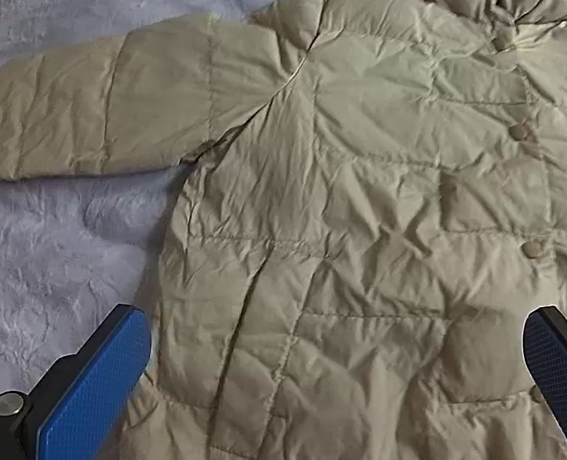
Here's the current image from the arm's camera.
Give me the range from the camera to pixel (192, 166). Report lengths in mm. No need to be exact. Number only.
388
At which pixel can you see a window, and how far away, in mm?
not in the image
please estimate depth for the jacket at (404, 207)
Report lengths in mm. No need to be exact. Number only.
335
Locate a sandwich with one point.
not visible
